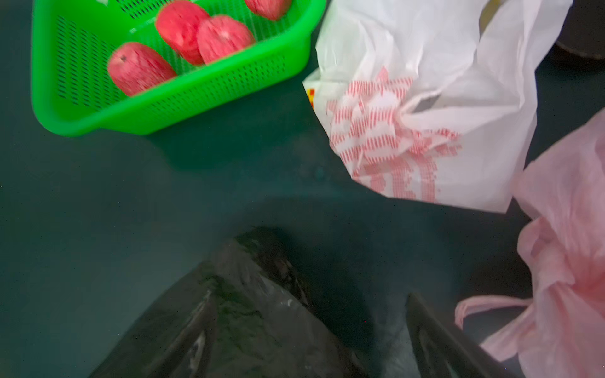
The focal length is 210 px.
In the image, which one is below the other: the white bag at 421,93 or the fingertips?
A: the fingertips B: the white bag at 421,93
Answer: A
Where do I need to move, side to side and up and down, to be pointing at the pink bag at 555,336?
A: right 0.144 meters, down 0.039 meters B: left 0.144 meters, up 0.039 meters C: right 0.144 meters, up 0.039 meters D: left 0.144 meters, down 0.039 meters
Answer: A
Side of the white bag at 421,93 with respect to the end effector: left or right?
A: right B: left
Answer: A
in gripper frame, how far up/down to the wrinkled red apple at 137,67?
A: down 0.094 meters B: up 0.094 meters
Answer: B
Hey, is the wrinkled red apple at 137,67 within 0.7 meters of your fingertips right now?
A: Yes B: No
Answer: A
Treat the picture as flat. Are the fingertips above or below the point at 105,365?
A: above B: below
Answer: A
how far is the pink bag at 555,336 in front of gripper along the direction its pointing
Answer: 0.012 meters
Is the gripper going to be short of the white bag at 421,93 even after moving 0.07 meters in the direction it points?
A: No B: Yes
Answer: B
